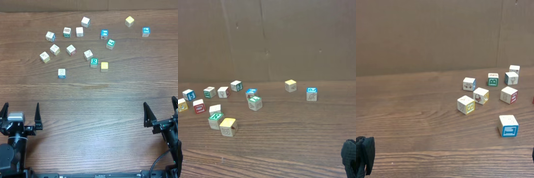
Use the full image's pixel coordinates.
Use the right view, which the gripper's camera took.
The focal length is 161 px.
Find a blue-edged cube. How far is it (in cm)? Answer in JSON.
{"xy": [508, 125], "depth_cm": 30.4}
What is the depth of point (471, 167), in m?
0.266
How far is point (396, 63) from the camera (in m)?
0.654
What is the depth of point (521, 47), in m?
0.588
